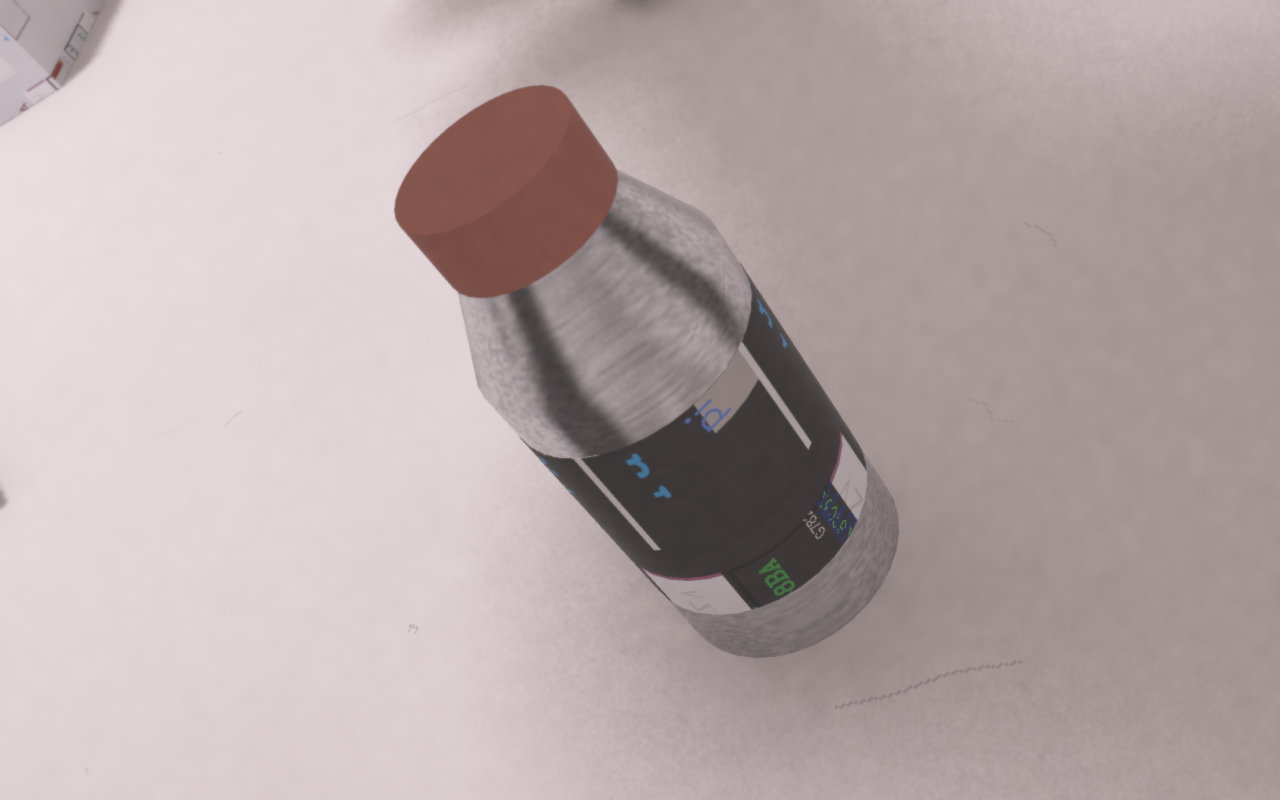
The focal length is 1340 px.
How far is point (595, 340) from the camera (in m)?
0.190
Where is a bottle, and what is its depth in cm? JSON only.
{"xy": [650, 377], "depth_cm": 19.2}
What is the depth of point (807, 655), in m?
0.234
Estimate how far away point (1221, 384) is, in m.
0.227
